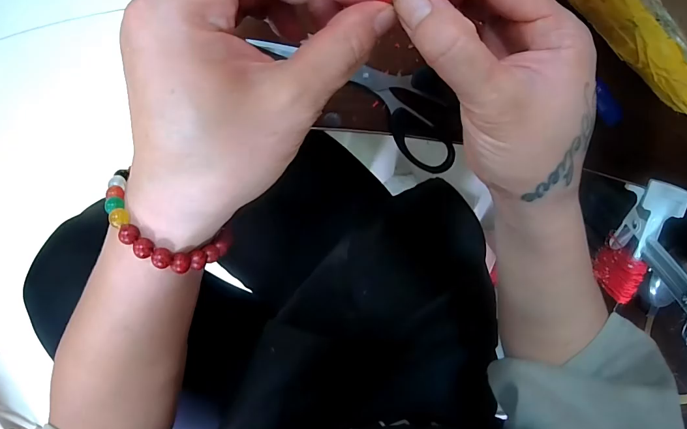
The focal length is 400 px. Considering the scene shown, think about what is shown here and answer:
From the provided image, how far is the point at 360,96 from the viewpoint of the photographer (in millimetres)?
251

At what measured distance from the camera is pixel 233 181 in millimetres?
130

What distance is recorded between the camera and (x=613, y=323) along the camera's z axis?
0.24 meters

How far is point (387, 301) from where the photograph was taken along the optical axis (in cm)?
32.2

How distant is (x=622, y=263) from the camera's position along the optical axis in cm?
34.7

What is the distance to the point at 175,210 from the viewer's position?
0.433ft

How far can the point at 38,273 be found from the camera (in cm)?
22.5

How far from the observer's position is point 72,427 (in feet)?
0.55
